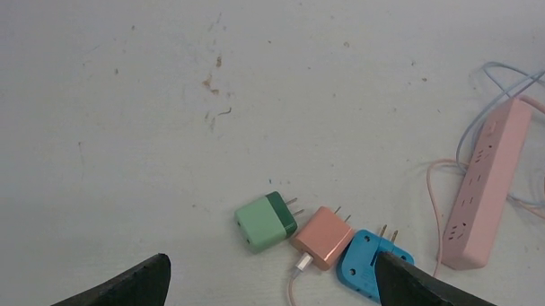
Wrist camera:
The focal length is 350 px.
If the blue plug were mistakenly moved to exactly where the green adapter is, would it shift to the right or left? Left.
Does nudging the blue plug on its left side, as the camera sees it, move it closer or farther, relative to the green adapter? Farther.
